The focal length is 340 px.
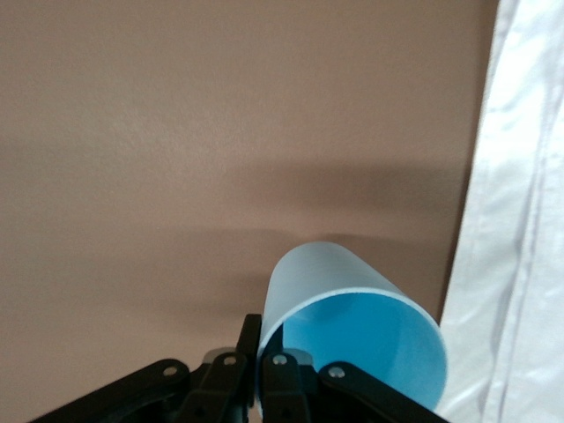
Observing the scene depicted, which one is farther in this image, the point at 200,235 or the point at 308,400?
the point at 200,235

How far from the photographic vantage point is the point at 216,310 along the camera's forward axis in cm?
24.7

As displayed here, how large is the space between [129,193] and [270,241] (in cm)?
10.3

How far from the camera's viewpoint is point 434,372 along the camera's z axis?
0.144 meters

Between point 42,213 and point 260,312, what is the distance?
169 millimetres

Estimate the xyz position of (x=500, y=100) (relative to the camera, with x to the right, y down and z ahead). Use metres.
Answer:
(0.139, -0.074, 0.219)

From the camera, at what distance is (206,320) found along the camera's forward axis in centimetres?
24.8

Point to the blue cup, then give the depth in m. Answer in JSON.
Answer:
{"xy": [352, 340], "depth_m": 0.202}

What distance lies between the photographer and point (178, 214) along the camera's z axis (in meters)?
0.237

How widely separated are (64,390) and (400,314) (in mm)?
256

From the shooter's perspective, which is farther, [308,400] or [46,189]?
[46,189]

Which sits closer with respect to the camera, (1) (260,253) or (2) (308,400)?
(2) (308,400)

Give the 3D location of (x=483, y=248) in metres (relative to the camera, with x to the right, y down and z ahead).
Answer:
(0.137, 0.023, 0.234)

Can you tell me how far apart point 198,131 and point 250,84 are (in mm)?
47

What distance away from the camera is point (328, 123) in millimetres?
226

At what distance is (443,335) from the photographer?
0.243m

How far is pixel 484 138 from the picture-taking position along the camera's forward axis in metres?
0.223

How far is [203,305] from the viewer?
24.7 cm
